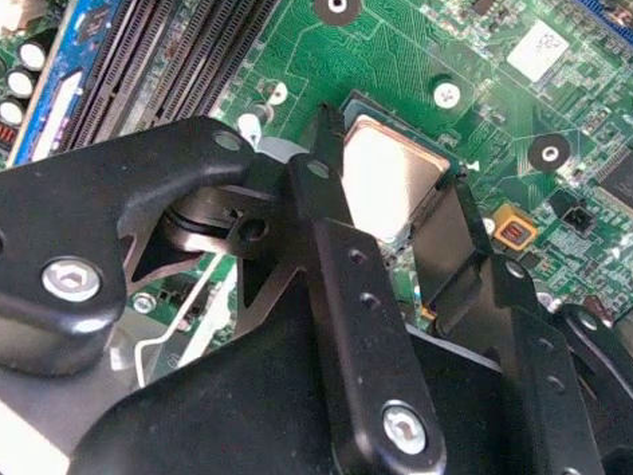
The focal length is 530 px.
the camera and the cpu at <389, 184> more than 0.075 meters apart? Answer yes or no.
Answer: yes
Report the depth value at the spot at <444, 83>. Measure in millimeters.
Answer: I'd say 139 millimeters.
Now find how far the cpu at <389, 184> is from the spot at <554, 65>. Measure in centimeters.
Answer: Best guess: 5.5 centimeters.
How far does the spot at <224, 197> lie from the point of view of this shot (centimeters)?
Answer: Close to 10.5 centimeters.
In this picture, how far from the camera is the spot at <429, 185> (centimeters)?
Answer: Somewhere near 15.1 centimeters.
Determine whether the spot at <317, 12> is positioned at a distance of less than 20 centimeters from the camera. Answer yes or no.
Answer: yes
